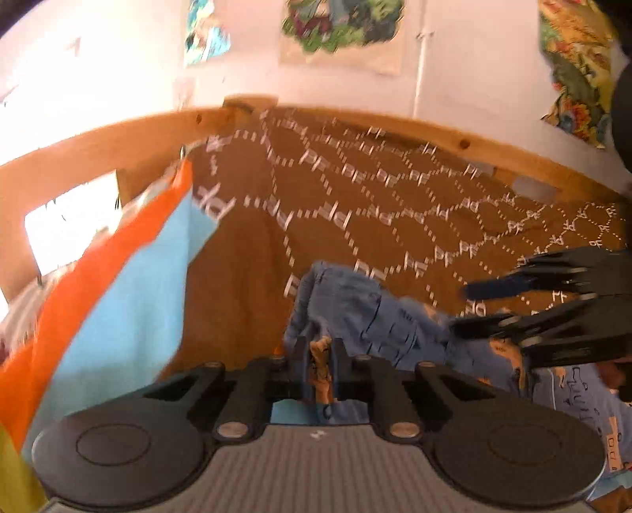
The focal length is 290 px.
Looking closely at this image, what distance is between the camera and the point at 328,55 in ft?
1.571

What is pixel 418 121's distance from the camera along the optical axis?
0.480 m

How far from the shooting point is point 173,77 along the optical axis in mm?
528

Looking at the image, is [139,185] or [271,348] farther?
[139,185]

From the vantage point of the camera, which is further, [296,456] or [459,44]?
[459,44]

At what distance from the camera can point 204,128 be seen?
40.2 cm

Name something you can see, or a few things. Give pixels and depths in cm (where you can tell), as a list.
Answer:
- brown quilt (355, 197): 32.9 cm
- blue pants (375, 311)

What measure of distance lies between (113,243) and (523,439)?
172 mm

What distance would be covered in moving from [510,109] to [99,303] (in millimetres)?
724

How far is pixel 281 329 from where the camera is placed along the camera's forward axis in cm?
19.5

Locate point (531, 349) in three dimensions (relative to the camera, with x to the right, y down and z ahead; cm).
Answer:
(12.3, 4.4, 13.5)

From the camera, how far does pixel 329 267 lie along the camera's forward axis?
184mm

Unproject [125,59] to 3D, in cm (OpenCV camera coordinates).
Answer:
(-52.2, -57.8, 49.5)

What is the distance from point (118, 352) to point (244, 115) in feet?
1.704

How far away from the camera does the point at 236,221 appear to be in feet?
0.673

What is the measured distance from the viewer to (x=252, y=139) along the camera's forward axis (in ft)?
0.825

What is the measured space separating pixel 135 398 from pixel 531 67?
784 mm

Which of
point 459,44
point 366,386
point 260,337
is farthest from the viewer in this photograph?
point 459,44
